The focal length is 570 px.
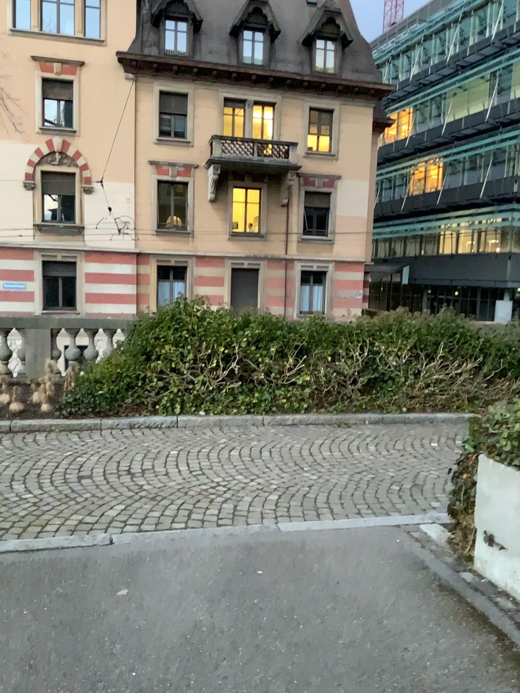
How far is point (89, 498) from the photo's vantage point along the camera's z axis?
4.33 metres

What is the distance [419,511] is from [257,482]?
1.29m

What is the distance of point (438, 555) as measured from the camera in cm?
337

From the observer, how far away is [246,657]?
2316mm

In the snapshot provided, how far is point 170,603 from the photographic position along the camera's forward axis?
2801mm

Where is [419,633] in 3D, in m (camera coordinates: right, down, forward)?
(0.75, 1.37, 2.66)

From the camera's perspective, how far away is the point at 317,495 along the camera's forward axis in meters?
4.57

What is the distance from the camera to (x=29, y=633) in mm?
2502

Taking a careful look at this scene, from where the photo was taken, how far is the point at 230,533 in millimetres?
3654

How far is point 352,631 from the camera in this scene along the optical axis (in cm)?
262

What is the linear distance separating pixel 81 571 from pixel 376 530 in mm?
1831

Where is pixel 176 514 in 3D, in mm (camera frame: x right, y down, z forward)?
(-590, 1249, 4078)

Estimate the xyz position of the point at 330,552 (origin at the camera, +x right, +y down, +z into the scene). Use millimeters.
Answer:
(423, 1264, 3393)

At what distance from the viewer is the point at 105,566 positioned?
3.15m
